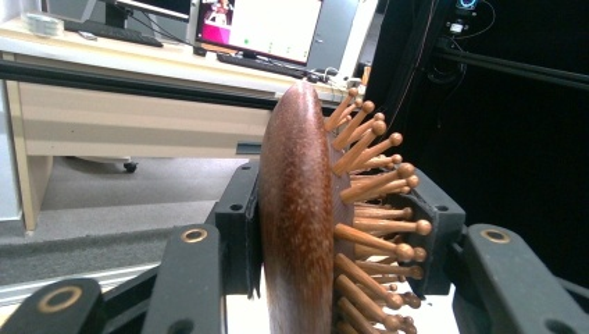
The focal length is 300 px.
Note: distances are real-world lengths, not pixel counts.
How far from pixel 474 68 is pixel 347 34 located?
3.70m

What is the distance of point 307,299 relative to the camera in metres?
0.07

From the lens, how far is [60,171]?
5.018ft

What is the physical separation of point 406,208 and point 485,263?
0.03 metres

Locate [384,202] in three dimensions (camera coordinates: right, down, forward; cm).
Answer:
(3.0, 1.2, 10.0)

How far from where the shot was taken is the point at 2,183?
1034 millimetres

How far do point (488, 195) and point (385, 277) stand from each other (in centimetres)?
133.4

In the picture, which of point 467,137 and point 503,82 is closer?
point 503,82

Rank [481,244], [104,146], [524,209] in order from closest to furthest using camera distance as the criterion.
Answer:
[481,244]
[524,209]
[104,146]

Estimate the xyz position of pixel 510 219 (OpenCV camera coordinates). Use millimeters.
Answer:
(811, 195, 1127)

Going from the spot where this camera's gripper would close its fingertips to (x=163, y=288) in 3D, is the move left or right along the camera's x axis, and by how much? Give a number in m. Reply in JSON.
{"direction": "left", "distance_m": 0.034}

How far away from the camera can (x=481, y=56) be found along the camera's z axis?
1.11 metres

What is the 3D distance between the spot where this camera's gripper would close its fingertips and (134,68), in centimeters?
113.1

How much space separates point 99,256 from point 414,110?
1424 millimetres

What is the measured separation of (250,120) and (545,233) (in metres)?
1.22

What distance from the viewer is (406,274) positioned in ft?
0.28

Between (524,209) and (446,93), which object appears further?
(446,93)

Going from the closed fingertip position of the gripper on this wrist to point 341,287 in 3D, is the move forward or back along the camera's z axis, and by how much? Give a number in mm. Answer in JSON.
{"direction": "back", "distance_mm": 31}

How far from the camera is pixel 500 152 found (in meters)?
1.15

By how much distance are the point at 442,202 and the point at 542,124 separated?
124.6 centimetres

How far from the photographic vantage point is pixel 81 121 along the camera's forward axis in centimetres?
109.2

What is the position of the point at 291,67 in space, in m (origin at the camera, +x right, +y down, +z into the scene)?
(-0.024, -0.553, 1.673)

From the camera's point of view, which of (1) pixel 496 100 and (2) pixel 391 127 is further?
(2) pixel 391 127

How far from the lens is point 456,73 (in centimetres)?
125.0

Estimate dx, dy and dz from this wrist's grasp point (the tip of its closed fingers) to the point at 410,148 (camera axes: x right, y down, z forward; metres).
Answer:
(0.536, -0.097, 1.312)

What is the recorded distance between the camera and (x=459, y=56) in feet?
3.87

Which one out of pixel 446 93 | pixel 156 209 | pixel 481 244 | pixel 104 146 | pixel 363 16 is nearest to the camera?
pixel 481 244
